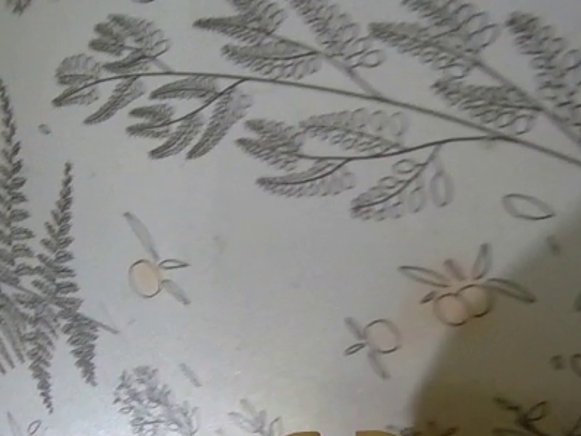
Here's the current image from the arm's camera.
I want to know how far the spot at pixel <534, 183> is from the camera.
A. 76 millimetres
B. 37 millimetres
A.
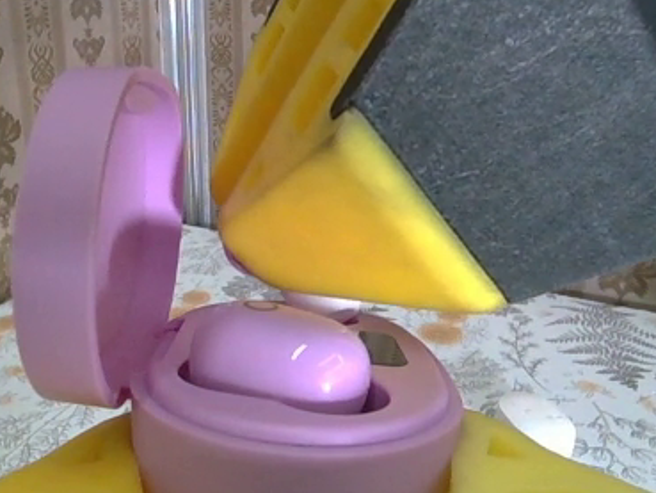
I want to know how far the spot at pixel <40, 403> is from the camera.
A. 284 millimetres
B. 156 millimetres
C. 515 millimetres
C.
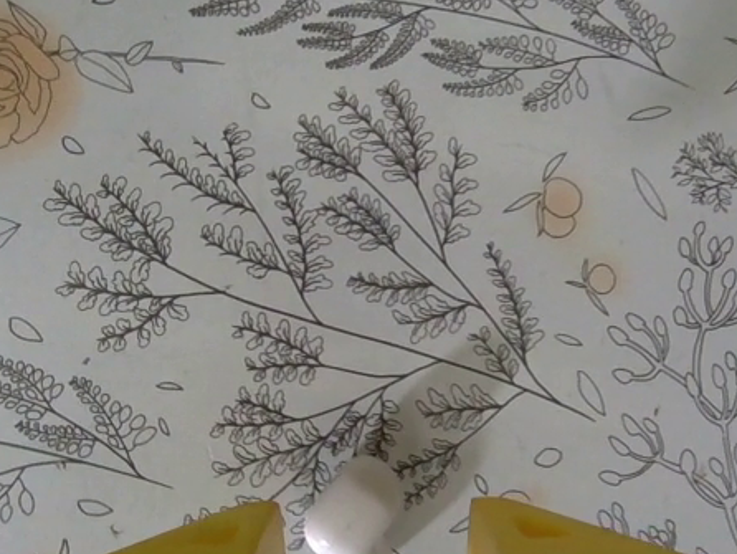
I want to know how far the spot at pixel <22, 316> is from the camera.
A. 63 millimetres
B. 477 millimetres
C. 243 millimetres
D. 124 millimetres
D.
